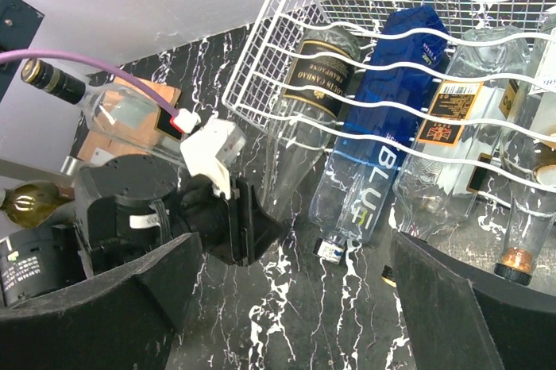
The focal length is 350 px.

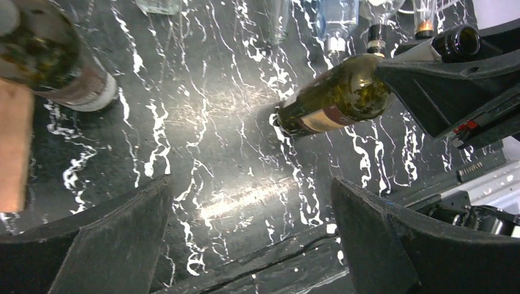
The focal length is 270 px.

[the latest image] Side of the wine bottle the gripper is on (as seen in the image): left
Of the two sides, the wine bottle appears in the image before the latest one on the left.
